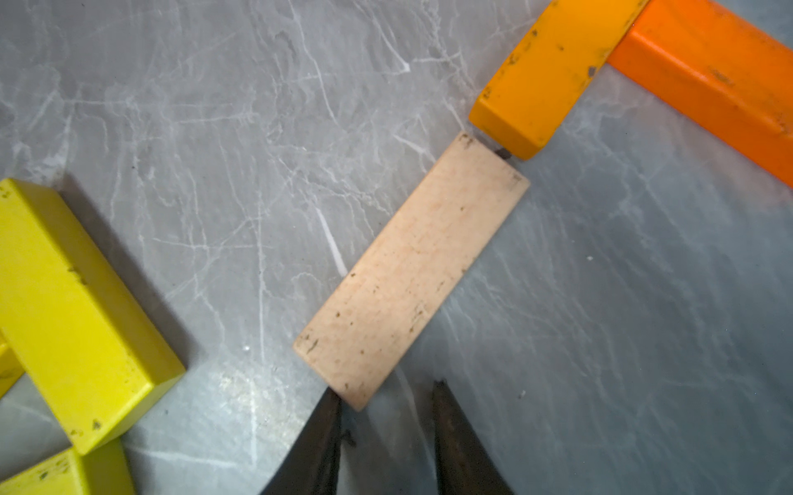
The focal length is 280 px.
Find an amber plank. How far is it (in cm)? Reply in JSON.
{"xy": [553, 72], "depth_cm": 10.2}
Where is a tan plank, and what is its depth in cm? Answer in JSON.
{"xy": [411, 274], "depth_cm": 9.3}
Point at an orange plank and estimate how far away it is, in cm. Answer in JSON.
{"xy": [708, 81], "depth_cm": 10.0}
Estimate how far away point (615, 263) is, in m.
0.105
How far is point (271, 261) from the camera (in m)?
0.108
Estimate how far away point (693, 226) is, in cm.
10.7
